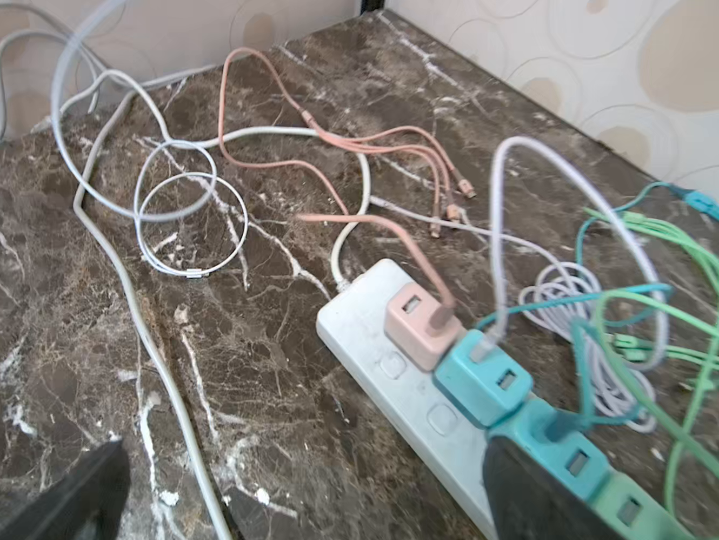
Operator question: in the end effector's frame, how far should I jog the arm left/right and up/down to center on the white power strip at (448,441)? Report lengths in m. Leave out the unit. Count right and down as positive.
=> 0.09, 0.11
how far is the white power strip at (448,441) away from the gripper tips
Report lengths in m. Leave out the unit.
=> 0.17
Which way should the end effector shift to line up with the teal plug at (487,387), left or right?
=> right
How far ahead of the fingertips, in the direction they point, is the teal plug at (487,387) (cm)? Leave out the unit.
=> 8
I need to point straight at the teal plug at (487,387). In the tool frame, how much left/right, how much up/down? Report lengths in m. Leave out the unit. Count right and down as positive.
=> 0.10, 0.06
